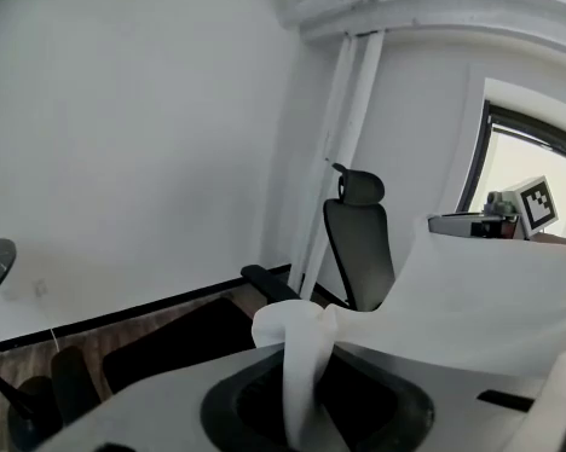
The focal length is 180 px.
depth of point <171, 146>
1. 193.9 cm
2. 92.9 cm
2.
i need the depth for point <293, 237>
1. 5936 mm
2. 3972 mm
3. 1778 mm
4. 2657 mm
3.
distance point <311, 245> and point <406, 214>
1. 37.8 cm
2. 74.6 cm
2.
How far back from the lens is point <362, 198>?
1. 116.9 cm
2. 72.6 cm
2.
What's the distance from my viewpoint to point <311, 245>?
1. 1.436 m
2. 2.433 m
1.
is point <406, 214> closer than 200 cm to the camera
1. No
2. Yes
2.
